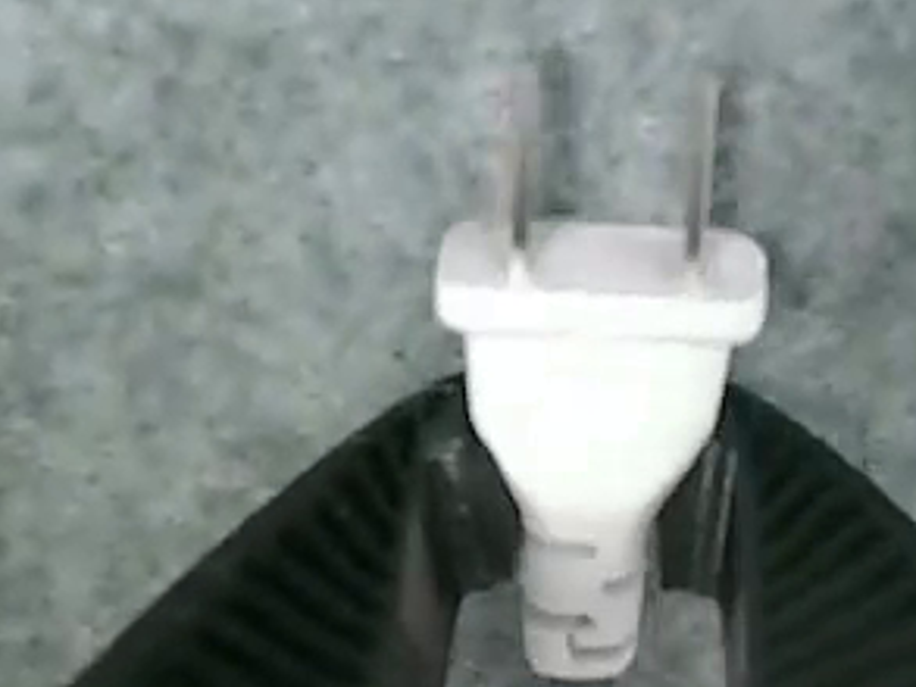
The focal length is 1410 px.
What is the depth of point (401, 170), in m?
0.108
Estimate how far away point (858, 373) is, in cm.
12.1
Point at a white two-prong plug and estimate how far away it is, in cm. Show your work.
Pixel: (598, 329)
Endpoints: (470, 412), (748, 338)
Apparent size = sqrt((748 - 470)^2 + (412 - 338)^2) = 288 px
True size ≈ 2.2 cm
Depth = focal length * true size / apparent size = 1410 * 2.2 / 288 = 10.8 cm
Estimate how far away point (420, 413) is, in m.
0.113
